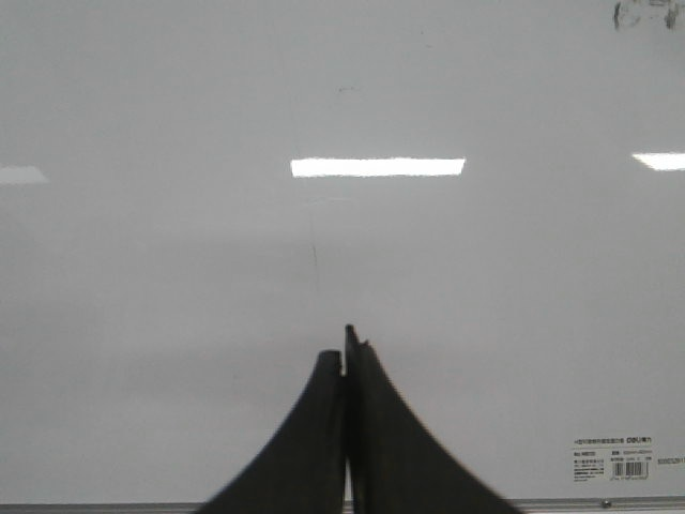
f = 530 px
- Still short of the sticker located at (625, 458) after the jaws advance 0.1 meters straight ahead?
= yep
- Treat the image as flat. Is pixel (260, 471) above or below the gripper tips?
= below
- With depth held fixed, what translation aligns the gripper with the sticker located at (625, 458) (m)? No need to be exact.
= right 0.18 and down 0.18
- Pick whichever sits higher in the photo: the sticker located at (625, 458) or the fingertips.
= the fingertips
